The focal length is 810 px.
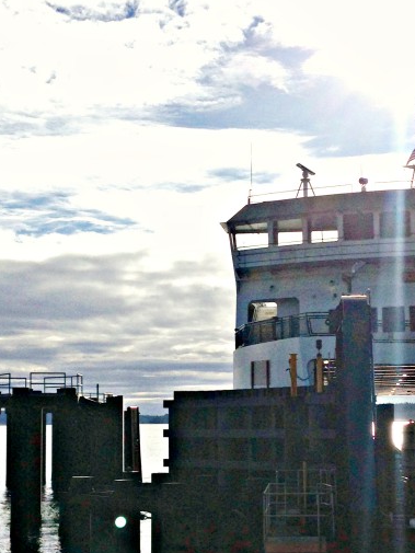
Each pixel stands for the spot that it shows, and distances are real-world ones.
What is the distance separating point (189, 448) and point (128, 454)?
21.7 meters

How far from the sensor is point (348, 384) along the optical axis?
16.1m

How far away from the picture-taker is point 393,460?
58.8 ft

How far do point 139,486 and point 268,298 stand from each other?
939 centimetres

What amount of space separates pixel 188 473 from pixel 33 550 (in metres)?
14.5

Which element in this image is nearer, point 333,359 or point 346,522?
point 346,522

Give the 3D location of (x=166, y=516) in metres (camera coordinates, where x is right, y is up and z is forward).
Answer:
(-1.10, -6.54, 21.85)

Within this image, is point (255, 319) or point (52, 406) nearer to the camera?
point (255, 319)

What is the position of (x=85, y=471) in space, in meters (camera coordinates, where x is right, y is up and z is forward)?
(-5.66, -9.13, 37.83)

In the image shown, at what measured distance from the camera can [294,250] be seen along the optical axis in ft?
93.8

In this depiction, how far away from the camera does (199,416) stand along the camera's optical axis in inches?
941

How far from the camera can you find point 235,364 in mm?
29994

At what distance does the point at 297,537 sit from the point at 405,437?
8.80 metres

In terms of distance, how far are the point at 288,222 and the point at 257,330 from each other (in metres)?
5.00

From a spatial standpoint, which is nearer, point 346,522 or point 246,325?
point 346,522

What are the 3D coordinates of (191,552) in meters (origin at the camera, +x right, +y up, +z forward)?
(-0.45, -7.63, 22.09)

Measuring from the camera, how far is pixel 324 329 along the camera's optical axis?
26.6 m

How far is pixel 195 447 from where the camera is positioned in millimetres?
23925

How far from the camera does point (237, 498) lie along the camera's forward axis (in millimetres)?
21962

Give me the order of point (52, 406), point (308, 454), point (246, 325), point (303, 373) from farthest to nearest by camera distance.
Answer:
point (52, 406) → point (246, 325) → point (303, 373) → point (308, 454)

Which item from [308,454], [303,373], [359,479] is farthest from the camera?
[303,373]

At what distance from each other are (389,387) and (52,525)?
21.2m

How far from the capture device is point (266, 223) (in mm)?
30925
